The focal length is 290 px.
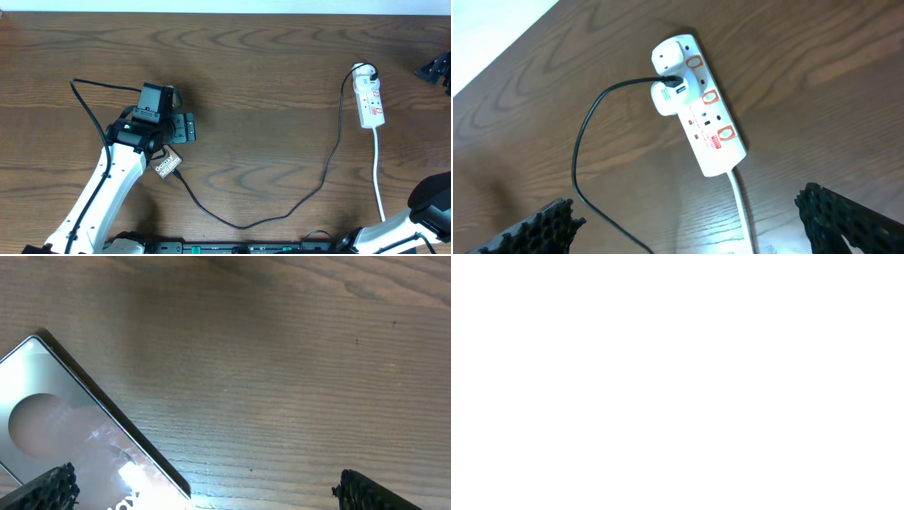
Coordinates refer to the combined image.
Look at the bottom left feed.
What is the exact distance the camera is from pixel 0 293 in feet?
0.64

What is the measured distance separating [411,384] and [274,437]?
13.0cm

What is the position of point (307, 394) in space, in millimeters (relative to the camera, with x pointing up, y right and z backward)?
(-10, 67, -241)

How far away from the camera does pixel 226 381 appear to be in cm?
22.7

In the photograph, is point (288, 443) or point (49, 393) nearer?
point (49, 393)

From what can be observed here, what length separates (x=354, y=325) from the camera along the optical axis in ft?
0.81

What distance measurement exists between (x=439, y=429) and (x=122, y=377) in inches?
10.78

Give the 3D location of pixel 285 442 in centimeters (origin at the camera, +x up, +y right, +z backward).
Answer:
(-4.8, 4.8, -23.8)

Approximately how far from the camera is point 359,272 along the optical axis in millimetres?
248

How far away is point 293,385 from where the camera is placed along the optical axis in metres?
0.24

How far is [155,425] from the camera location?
0.714 feet

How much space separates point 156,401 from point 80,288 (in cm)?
9.8

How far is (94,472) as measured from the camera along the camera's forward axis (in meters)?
0.20

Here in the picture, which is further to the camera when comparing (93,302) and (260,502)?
(260,502)

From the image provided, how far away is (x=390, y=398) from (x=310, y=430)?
0.08m

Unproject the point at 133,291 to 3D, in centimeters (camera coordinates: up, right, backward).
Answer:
(6.7, -6.8, -21.3)

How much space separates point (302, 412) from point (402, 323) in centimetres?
11.8

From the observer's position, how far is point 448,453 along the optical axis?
0.27 meters

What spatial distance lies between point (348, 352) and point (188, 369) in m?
0.13

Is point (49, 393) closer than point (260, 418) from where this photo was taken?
Yes

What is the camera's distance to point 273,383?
0.23 meters
